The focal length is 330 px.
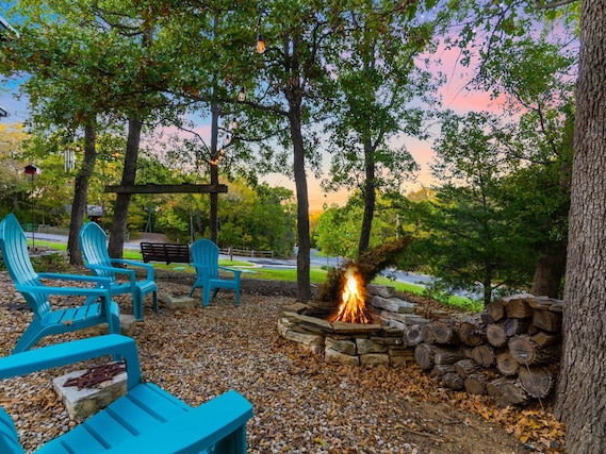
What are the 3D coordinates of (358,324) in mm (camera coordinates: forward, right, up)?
(2929, 491, -875)

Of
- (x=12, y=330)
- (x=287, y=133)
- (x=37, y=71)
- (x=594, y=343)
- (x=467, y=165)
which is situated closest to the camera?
(x=594, y=343)

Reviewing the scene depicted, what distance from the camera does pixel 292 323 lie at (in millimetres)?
3238

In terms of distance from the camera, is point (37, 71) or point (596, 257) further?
point (37, 71)

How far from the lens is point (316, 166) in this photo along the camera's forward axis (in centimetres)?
660

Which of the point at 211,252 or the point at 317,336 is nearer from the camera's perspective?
the point at 317,336

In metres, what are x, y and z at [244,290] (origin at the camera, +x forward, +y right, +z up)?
(5.88, -1.07, -1.16)

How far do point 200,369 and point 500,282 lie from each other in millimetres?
4675

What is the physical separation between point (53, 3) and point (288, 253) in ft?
65.5

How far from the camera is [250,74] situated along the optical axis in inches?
162

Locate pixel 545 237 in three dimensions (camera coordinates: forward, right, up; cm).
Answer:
(429, 311, -14)

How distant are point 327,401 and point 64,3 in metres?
9.21

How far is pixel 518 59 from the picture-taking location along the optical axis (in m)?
5.01

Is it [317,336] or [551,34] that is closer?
[317,336]

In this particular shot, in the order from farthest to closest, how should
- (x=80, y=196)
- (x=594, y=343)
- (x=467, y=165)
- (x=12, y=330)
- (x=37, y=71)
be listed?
(x=80, y=196), (x=467, y=165), (x=37, y=71), (x=12, y=330), (x=594, y=343)

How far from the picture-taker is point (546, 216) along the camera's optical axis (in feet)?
14.2

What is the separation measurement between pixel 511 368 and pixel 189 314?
323 cm

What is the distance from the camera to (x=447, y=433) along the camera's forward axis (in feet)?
6.38

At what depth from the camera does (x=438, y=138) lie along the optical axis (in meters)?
5.55

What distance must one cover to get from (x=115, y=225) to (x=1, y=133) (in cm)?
1724

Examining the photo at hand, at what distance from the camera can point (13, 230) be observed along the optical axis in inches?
93.3

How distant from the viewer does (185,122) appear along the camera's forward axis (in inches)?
282

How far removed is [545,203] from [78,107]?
576 cm
